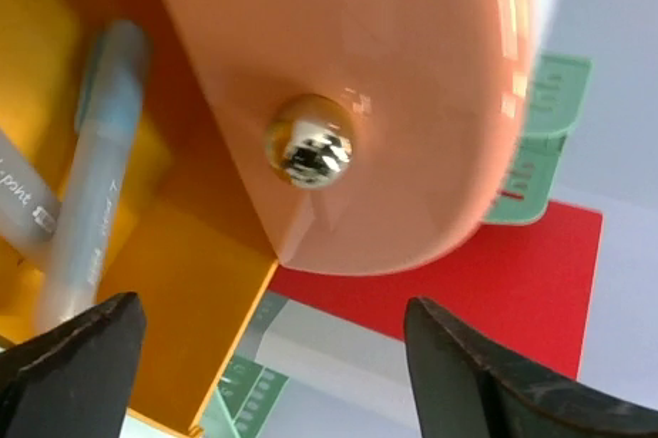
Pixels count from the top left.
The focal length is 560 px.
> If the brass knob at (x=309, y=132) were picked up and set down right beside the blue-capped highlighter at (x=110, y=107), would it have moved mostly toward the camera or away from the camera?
away from the camera
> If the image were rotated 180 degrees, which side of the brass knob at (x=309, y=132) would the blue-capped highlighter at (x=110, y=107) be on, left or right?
right
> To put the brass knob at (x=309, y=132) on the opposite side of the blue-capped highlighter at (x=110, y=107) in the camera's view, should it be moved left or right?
left
